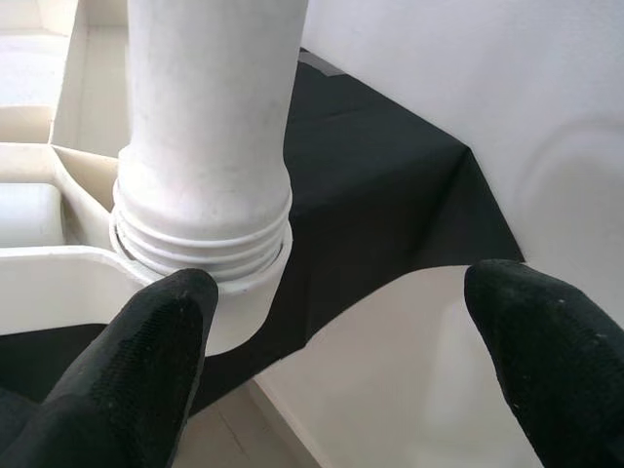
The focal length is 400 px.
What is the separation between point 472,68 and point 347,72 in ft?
0.450

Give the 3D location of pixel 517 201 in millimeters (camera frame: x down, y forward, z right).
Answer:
(-29, 335, 169)

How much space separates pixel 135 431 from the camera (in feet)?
0.200

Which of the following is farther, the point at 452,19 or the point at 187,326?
the point at 452,19

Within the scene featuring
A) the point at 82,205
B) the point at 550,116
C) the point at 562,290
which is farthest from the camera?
the point at 550,116

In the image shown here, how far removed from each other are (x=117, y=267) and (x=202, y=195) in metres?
0.032

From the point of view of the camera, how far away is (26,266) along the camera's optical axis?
10.8 cm

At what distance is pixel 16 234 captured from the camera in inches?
4.83

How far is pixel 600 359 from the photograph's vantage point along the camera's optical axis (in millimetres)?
63

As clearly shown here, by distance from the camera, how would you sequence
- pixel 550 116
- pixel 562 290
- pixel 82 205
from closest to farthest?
pixel 562 290 < pixel 82 205 < pixel 550 116

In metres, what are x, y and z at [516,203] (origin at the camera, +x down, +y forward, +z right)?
(-0.027, 0.336, 0.169)

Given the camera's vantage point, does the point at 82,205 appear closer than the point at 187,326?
No

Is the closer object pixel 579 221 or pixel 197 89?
pixel 197 89

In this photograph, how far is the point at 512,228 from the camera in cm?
34.5

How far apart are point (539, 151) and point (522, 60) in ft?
0.230

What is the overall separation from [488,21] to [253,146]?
0.304m

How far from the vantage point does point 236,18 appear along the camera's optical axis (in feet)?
0.234

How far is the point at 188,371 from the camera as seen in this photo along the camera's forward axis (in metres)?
0.081

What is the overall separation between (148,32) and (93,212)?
0.070 metres

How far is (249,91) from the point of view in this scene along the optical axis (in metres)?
0.082

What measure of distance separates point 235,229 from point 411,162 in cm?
24.5

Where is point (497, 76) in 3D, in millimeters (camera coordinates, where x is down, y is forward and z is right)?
(-127, 319, 146)

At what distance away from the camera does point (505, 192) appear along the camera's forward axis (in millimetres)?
341
